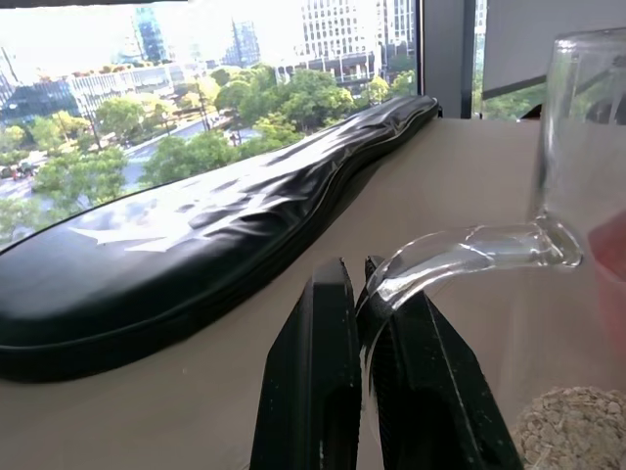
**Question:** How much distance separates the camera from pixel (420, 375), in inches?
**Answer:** 2.4

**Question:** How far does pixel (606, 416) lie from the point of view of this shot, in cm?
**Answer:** 12.6

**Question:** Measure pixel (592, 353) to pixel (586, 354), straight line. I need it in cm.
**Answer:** 0.2

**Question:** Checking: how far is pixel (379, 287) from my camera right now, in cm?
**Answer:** 8.4

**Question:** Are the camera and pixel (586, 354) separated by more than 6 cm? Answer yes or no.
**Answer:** yes

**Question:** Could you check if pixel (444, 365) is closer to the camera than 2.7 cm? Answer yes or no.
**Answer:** no

